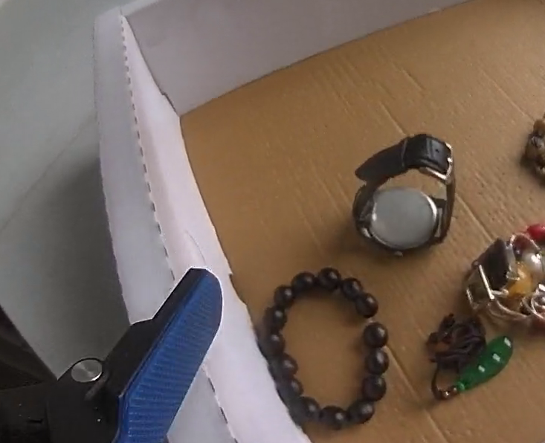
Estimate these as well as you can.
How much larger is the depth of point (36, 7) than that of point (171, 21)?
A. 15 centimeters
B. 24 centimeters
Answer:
B.
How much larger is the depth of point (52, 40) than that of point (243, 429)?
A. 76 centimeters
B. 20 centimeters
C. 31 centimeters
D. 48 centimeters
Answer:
C.
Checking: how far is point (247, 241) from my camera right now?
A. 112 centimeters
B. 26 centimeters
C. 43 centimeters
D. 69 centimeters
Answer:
B.
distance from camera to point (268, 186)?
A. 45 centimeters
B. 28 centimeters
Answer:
B.
